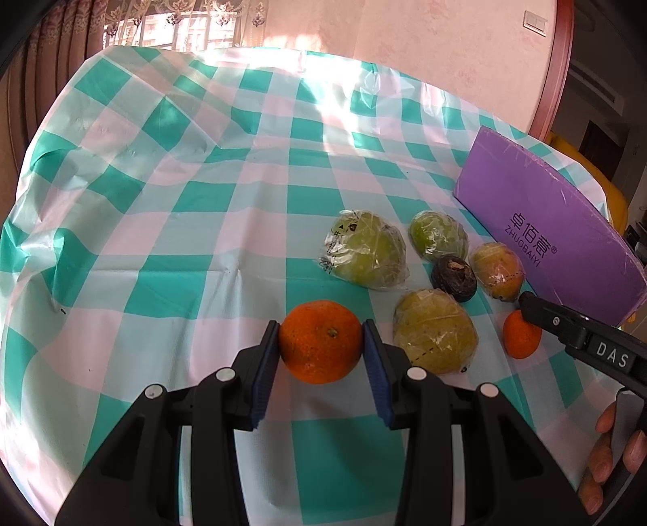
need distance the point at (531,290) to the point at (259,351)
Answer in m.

Close to 0.285 metres.

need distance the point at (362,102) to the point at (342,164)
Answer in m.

Close to 0.228 metres.

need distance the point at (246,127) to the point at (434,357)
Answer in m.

Close to 0.410 metres.

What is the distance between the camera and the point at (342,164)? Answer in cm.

That's 32.1 centimetres.

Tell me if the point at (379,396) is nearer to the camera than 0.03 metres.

No.

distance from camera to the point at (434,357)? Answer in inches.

About 4.8 inches.

